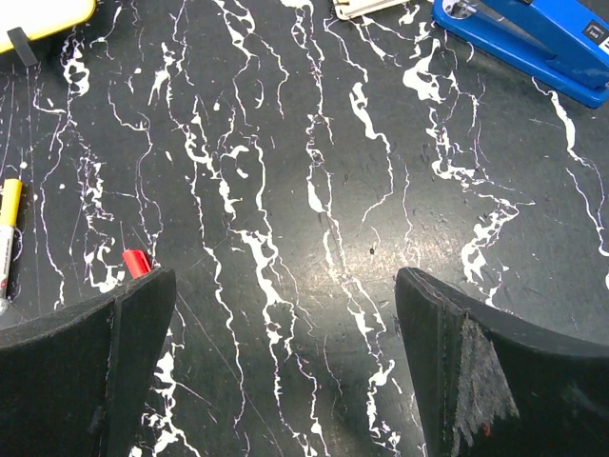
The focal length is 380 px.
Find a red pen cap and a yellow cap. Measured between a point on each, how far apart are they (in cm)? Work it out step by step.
Red pen cap: pixel (136, 259), depth ≈ 29.4 cm
Yellow cap: pixel (11, 192), depth ≈ 32.4 cm
Difference in the image plane ≈ 13.6 cm
Depth difference = 32.4 − 29.4 = 3.0 cm
Straight-line distance = √(difference in the image plane² + depth difference²) = √(13.6² + 3.0²) = 13.9 cm
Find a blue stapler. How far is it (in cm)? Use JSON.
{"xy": [563, 51], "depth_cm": 26.2}
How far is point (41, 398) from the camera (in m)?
0.070
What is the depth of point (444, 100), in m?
0.296
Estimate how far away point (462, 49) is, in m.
0.303
